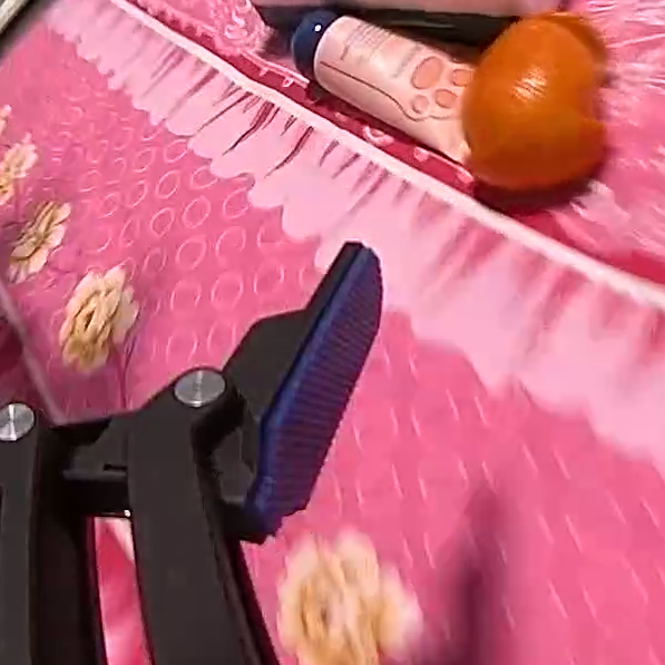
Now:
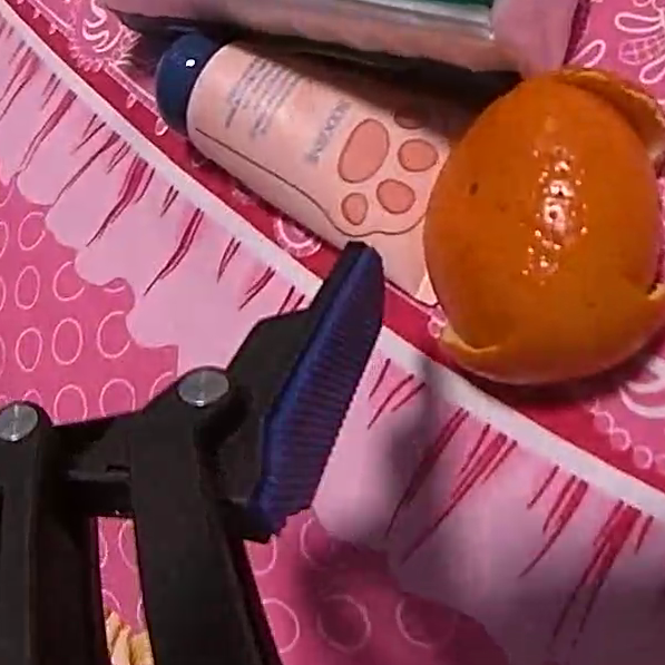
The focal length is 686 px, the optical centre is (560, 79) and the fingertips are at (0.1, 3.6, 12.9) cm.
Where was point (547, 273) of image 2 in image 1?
[527, 121]
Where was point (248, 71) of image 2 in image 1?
[357, 29]
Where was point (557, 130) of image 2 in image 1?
[537, 42]
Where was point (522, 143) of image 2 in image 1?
[516, 51]
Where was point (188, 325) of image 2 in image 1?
[293, 193]
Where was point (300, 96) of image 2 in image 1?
[390, 43]
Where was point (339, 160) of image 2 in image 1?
[412, 77]
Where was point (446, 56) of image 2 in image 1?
[477, 8]
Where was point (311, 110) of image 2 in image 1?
[397, 50]
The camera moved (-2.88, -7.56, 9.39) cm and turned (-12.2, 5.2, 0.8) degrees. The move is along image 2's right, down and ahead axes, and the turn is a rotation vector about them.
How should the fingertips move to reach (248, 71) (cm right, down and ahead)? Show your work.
Same point in image 1: (357, 29)
Lens distortion: large, but it has little effect on this depth
Corrected for the turn = (357, 29) rotated by (12.2, -5.2, -0.8) degrees = (275, -123)
Disparity in y = -123 − 71 = -194 px
Pixels from centre = -123 − 79 = -202 px
Depth = (focal length × move down − pixels from centre × move ahead) / disparity = (686 × (-7.56) − (-202) × 9.39) / (-194) = (-5186.16 − (-1896.78)) / (-194) = -3289.38 / (-194) = 17.0 cm
Right of the camera ≈ -8.3 cm
Down from the camera ≈ -0.2 cm
Offset = (right, down, depth) − fingertips = (-8.3, -0.2, 17.0) − (0.1, 3.6, 12.9) = (-8.4, -3.8, 4.1) cm
Between the fingers? no
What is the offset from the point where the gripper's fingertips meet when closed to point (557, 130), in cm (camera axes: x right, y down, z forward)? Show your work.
Same point in image 1: (537, 42)
Lens distortion: small
Corrected for the turn = (537, 42) rotated by (12.2, -5.2, -0.8) degrees = (471, -109)
Disparity in y = -109 − 130 = -239 px
Pixels from centre = -109 − 79 = -188 px
Depth = (focal length × move down − pixels from centre × move ahead) / disparity = (686 × (-7.56) − (-188) × 9.39) / (-239) = (-5186.16 − (-1765.32)) / (-239) = -3420.84 / (-239) = 14.3 cm
Right of the camera = (x − centre x) × depth / focal length = (557 − 560) × 14.3 / 686 = -0.1 cm
Down from the camera = (y − centre y) × depth / focal length = (130 − 79) × 14.3 / 686 = 1.1 cm
Offset = (right, down, depth) − fingertips = (-0.1, 1.1, 14.3) − (0.1, 3.6, 12.9) = (-0.2, -2.5, 1.4) cm
Between the fingers? no
